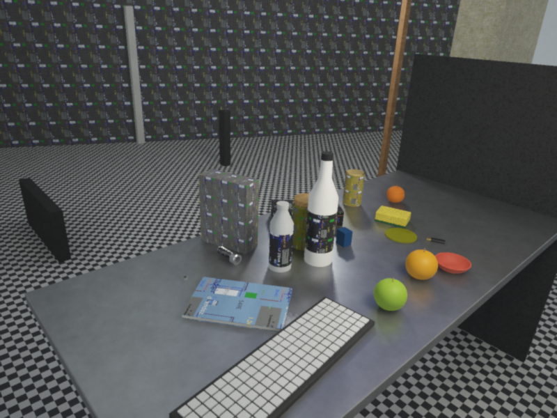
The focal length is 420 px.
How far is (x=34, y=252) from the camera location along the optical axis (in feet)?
7.599

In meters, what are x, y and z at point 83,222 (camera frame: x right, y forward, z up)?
(-1.234, 2.673, -0.086)

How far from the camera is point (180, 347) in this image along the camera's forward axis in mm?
824

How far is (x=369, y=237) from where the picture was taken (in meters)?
1.283

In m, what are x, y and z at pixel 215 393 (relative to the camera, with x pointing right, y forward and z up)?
(-0.106, 0.708, -0.309)

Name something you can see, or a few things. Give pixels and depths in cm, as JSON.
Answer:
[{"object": "bolt", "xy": [229, 255], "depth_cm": 111.3}, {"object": "bottle", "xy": [322, 216], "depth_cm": 105.9}, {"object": "bowl", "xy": [452, 262], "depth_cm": 115.5}, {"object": "book", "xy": [239, 304], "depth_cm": 94.1}]

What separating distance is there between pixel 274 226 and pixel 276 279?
13.5cm

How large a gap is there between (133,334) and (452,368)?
1.309 meters

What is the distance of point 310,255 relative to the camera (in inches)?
43.91

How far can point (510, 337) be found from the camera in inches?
67.24

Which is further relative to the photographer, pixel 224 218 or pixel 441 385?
pixel 441 385

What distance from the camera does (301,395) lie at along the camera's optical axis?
0.722 m

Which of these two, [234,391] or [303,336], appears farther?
[303,336]

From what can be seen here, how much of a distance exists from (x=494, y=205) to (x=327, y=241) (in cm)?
82.6

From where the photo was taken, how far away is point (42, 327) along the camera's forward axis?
87.8 centimetres

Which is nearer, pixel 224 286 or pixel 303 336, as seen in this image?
pixel 303 336

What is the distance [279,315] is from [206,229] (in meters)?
0.396

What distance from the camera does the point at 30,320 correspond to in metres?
1.803
